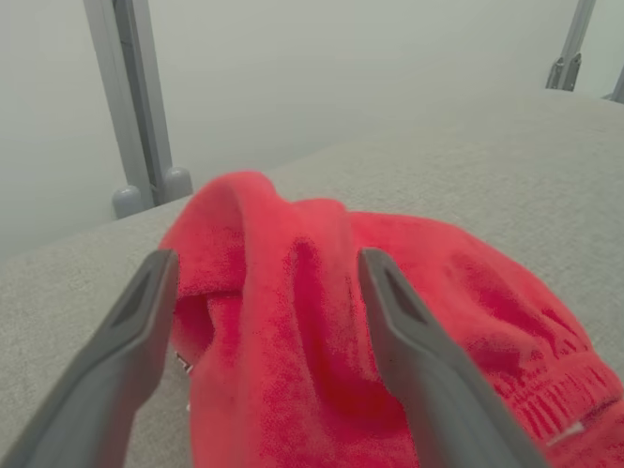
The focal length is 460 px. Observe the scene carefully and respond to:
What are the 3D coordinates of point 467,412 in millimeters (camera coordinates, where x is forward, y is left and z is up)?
(68, -22, -26)

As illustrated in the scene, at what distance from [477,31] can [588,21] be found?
1.315ft

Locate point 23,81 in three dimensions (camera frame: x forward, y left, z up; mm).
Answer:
(455, 302, 161)

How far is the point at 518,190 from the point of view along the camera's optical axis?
1.146 feet

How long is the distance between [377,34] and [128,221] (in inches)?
21.96

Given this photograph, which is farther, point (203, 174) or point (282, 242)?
point (203, 174)

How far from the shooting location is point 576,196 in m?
0.348

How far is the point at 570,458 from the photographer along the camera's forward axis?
0.527 feet

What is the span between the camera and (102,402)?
2.57 inches

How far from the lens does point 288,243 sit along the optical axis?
0.103m

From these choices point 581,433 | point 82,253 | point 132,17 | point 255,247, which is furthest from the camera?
point 132,17

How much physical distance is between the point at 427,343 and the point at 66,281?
244 millimetres

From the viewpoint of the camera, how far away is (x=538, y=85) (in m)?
1.097

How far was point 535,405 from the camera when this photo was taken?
0.423 ft

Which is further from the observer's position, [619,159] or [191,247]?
[619,159]

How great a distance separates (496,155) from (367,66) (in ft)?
1.329

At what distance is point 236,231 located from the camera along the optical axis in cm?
10.9

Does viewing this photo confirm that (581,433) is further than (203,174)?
No

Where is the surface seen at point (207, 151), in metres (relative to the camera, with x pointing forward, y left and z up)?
(0.644, 0.149, 0.117)

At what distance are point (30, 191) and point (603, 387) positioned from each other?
0.563 meters

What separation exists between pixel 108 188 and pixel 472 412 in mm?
582

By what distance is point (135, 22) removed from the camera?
0.505 m

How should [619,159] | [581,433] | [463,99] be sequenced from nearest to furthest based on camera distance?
[581,433] < [619,159] < [463,99]
